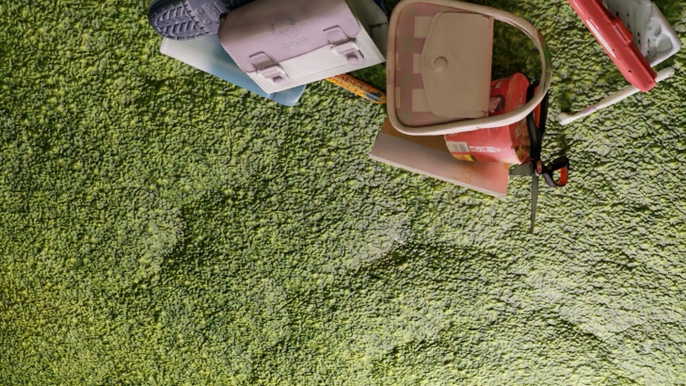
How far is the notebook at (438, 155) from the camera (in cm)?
130.2
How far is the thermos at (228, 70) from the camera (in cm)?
131.2
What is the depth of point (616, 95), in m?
1.273
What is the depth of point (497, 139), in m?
1.216
